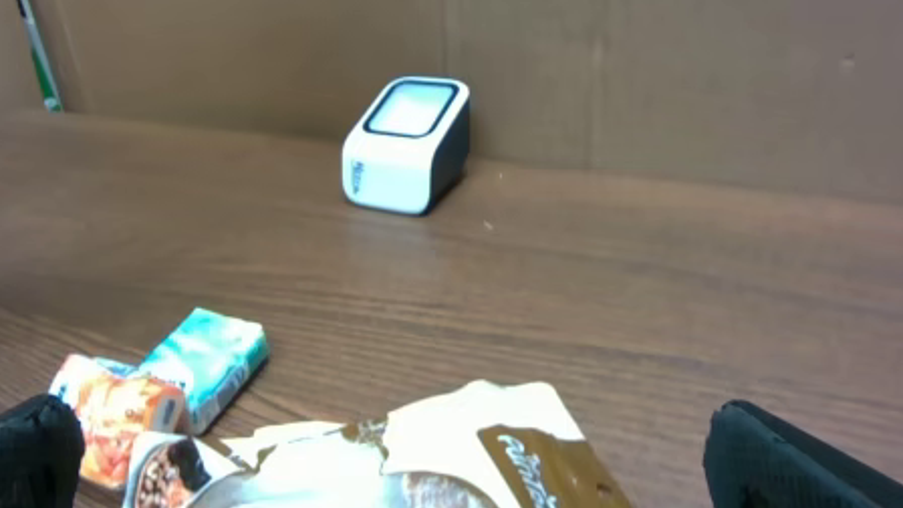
**Relative to the gripper, how far over to the left or right is the pale green packet in centimetres? Round it. Return JSON. Use signs: + is right.**
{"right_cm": -11}

**how far till the fingertips are even with the pale green packet
In centimetres, please. Round it. Return JSON.**
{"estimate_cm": 23}

